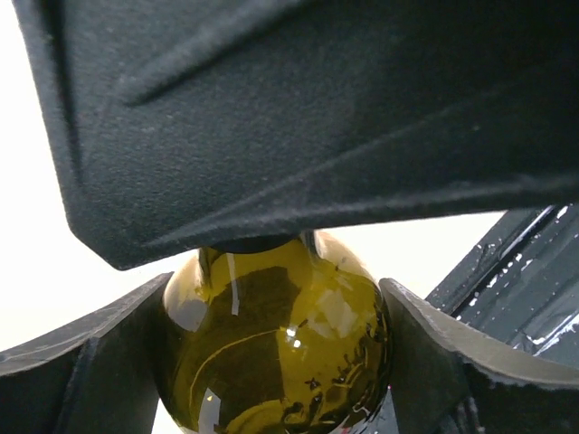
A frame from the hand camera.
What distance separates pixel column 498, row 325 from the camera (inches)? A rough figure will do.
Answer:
11 inches
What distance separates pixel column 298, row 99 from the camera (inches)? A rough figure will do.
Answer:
2 inches
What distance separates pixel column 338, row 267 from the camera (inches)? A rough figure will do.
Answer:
4 inches
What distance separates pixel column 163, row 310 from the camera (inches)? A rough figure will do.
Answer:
5 inches
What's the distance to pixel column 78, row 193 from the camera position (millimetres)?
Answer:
61 millimetres
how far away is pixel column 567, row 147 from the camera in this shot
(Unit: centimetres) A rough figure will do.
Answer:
3 centimetres
